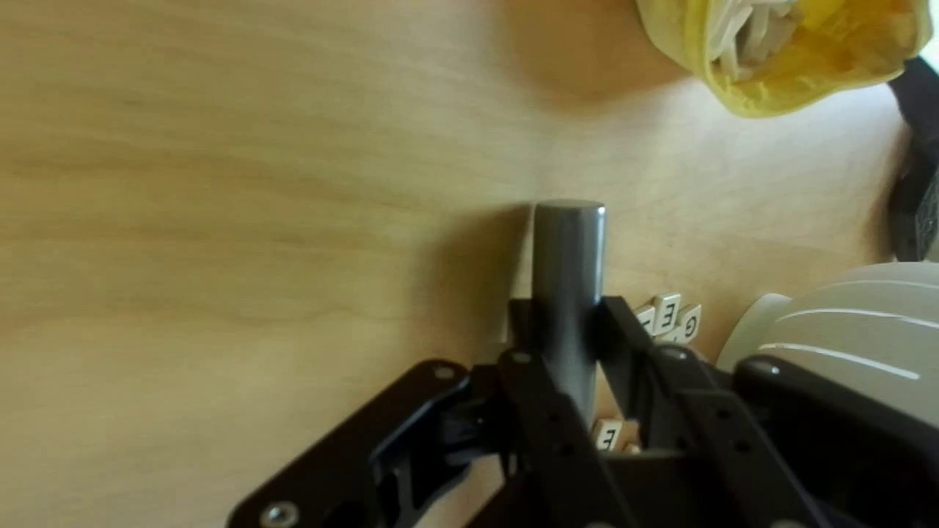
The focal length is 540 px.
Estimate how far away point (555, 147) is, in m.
0.168
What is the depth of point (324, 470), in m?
0.090
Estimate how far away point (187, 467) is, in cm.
11.7
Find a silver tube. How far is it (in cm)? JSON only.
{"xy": [568, 218], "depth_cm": 15.1}
